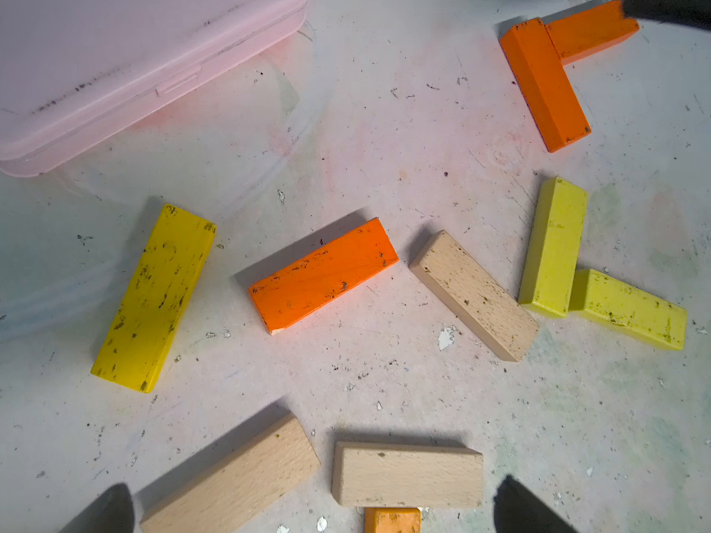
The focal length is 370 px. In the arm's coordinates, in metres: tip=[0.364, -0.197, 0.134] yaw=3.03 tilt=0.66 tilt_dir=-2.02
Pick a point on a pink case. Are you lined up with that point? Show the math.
Pink case: at (98, 37)
Going straight down, the gripper lands at: (261, 406)
Error right in the picture ≈ -0.086 m
Error up in the picture ≈ 0.173 m
Picture right, in the arm's axes = (cos(yaw), sin(yaw)) = (cos(3.03), sin(3.03)) = (-0.994, 0.111)
Picture up, in the arm's axes = (-sin(yaw), cos(yaw)) = (-0.111, -0.994)
Move = error right · picture right + error up · picture up = -0.086 · (-0.994, 0.111) + 0.173 · (-0.111, -0.994) = (0.066, -0.182) m
Target = tip + move = (0.364, -0.197) + (0.066, -0.182) = (0.430, -0.379) m
Distance to move = √(0.066² + (-0.182)²) = 0.194 m
Lined up (within 0.02 m)? 0.194 ≥ 0.02, so no
